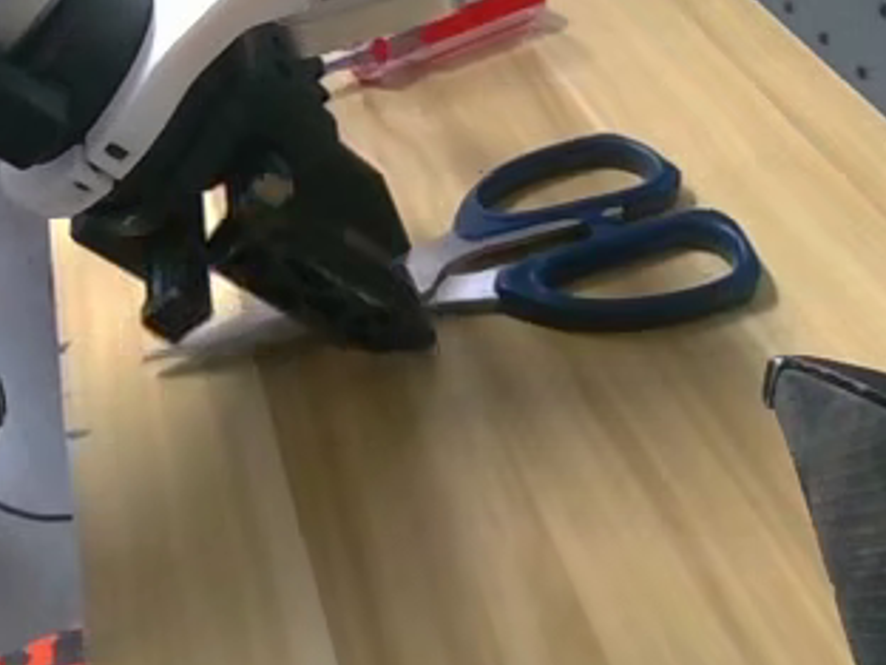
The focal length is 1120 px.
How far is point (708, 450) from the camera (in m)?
0.28
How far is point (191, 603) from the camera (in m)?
0.26
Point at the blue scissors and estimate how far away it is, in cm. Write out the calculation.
Location: (538, 251)
Opposite edges: (450, 233), (742, 233)
Apparent size = 742 - 450 = 292 px
Actual size ≈ 8.5 cm
Distance from the camera = focal length × actual size / apparent size = 1120 × 8.5 / 292 = 32.6 cm
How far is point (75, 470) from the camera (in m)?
0.29
